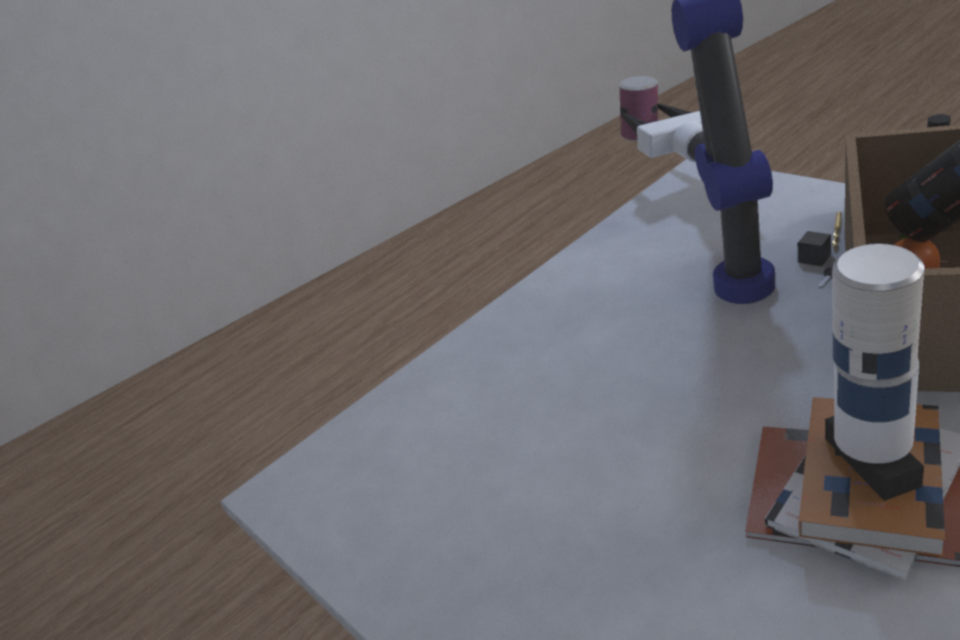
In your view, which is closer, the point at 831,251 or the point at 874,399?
the point at 874,399

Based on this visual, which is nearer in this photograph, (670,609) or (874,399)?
(874,399)

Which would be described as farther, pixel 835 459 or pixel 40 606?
pixel 40 606

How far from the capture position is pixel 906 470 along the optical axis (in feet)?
2.685

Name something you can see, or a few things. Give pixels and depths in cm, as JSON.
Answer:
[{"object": "block", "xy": [814, 248], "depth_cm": 125.0}]

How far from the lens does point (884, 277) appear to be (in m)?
0.720

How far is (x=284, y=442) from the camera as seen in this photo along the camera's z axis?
2.644 metres

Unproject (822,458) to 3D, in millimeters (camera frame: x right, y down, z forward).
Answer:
(373, 151, 896)

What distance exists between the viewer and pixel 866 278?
0.725 m

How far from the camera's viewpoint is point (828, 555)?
85.3 centimetres

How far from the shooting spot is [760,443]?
3.234ft

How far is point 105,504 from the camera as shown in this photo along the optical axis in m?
2.601

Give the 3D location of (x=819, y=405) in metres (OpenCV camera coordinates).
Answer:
(0.396, 0.100, 0.961)

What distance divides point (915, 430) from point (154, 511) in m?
2.236

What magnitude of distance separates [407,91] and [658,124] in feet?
7.061

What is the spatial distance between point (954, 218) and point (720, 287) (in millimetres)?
316

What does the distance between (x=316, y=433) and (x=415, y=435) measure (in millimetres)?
161

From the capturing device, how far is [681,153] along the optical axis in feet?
4.777
